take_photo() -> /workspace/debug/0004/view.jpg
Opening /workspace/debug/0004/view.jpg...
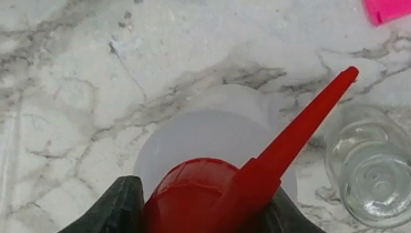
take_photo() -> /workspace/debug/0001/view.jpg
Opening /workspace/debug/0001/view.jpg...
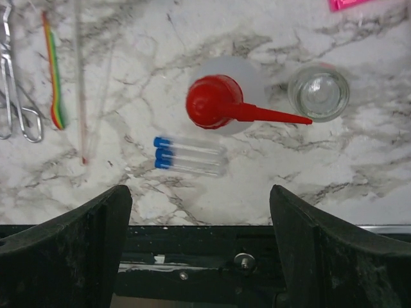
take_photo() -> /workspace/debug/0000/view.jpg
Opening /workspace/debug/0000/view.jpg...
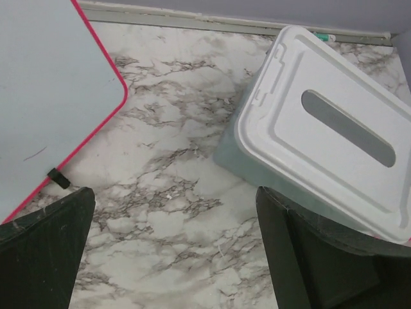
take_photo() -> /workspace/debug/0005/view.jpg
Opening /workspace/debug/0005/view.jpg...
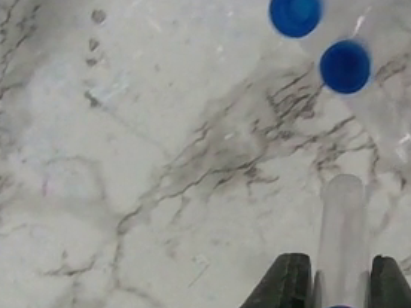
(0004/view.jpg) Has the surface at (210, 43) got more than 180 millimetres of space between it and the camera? Yes
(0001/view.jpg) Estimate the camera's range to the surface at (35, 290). Roughly 69 millimetres
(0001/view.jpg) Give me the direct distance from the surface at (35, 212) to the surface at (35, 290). Roughly 440 millimetres
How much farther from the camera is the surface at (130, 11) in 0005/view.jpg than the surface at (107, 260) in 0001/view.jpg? 155 millimetres
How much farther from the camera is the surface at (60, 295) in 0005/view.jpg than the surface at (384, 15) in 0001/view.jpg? 95 millimetres
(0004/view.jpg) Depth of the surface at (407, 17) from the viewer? Roughly 275 millimetres
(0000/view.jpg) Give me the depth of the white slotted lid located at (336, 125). Roughly 382 millimetres
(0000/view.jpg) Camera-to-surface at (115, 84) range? Roughly 383 millimetres
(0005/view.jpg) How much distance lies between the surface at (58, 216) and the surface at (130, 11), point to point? Roughly 105 millimetres
